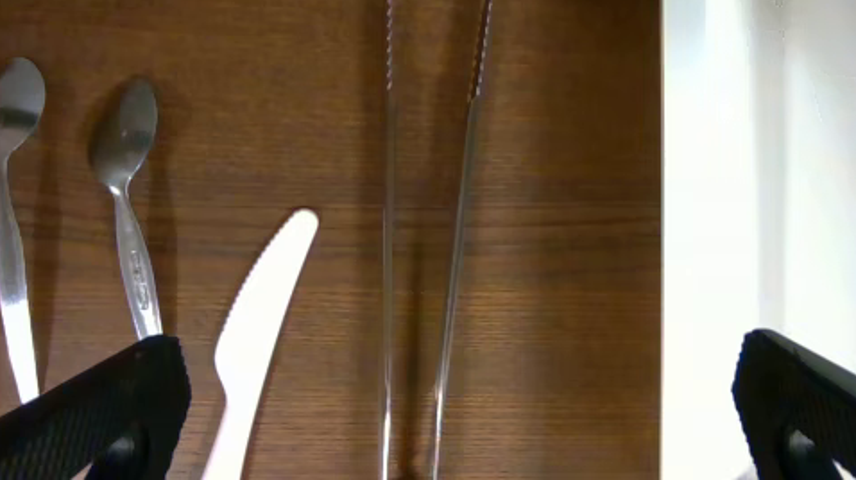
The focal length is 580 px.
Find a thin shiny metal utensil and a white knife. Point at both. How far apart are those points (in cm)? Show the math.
Thin shiny metal utensil: at (4, 115), depth: about 22.9 cm
White knife: at (251, 330), depth: about 23.7 cm
Offset in the image plane: about 13.0 cm
Depth offset = 23.7 - 22.9 = 0.8 cm
Total distance = sqrt(offset in the image plane^2 + depth offset^2) = sqrt(13.0^2 + 0.8^2) = 13.0 cm
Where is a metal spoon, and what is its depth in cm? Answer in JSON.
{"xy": [128, 129], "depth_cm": 23.4}
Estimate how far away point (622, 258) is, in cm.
25.2
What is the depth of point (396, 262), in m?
0.244
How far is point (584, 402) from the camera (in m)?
0.250
